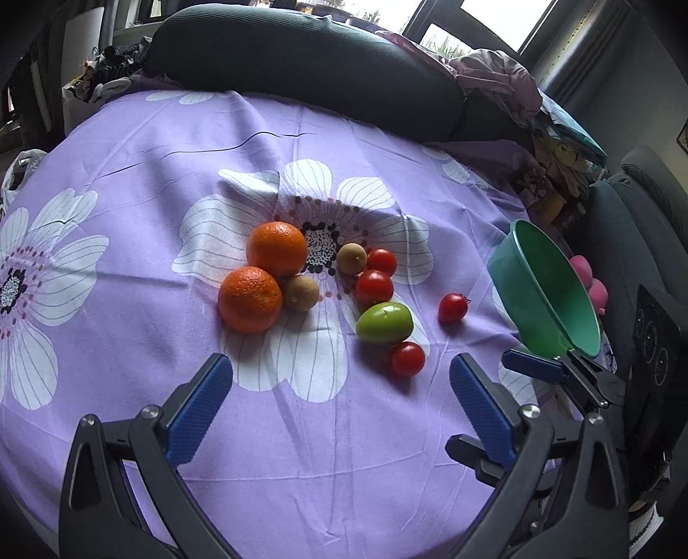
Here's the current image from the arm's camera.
If the green fruit at (x=385, y=323) were picked up and set down at the green bowl at (x=545, y=319), it would have traveled across the image to the right.
In the photo, the dark cushion at (x=397, y=84) appears, relative to the green bowl at (x=545, y=319), more to the left.
With the green bowl at (x=545, y=319) as reference, camera depth of the dark cushion at (x=397, y=84): farther.
If the robot picked up the green bowl at (x=545, y=319), it would carry it to the yellow-green round fruit at (x=299, y=292) by moving it to the left in the frame.
Judged by distance to the camera, the yellow-green round fruit at (x=299, y=292) versus the dark cushion at (x=397, y=84) is closer.
